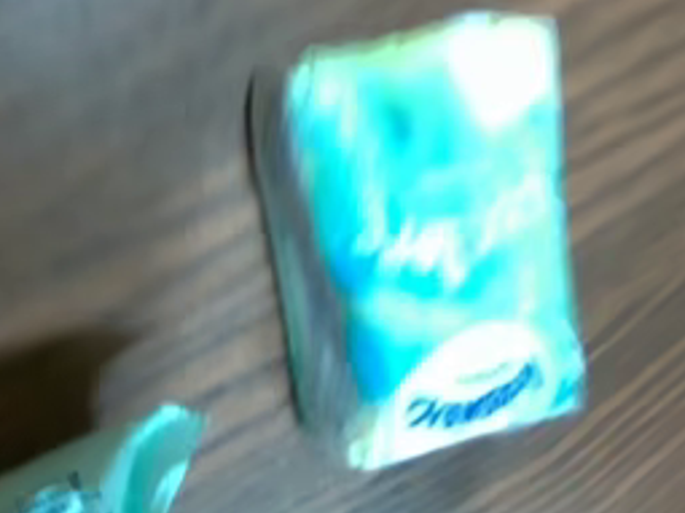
Taking depth into account, the point at <629, 476> and the point at <471, 157> are 101 millimetres apart.
The segment joining the point at <79, 396> and the point at <404, 47> has a length of 86 millimetres.
A straight line from the point at <538, 428> to the point at <307, 178> would be 87 millimetres long.
In this image, the depth of the point at <629, 476> is roughly 206 millimetres.
